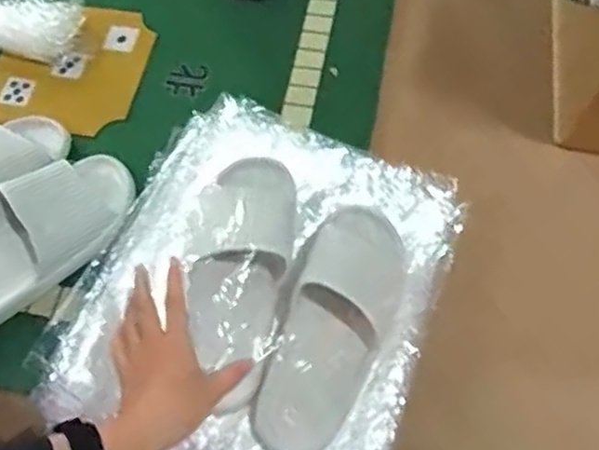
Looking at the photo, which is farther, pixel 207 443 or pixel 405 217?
pixel 405 217

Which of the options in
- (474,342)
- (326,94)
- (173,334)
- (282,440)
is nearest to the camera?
(173,334)

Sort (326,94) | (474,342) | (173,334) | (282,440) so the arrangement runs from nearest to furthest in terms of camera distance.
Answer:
(173,334), (282,440), (474,342), (326,94)

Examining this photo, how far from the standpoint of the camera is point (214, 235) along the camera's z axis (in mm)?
646

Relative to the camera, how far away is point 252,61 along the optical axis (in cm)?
88.3

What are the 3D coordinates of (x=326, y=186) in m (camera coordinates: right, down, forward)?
(0.030, -0.044, 0.737)

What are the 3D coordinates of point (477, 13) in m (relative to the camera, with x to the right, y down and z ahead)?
(0.245, -0.292, 0.896)

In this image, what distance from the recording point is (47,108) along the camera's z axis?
33.76 inches

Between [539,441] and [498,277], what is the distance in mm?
171

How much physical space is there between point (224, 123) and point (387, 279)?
25.3 cm

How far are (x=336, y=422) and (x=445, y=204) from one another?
0.881ft

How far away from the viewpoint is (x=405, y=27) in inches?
35.23

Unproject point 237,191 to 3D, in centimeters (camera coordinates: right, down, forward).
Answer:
(-6.5, -3.5, 67.6)

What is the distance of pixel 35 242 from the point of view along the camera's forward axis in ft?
2.385

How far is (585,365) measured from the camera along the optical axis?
681mm

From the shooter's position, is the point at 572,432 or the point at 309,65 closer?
the point at 572,432

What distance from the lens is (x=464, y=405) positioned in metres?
0.697

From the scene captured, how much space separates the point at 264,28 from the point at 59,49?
0.923 ft

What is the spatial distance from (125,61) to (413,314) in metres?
0.508

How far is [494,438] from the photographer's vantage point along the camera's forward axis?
2.246 ft

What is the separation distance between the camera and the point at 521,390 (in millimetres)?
691

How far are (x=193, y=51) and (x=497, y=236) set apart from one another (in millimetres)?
477

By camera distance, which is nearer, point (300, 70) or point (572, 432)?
point (572, 432)
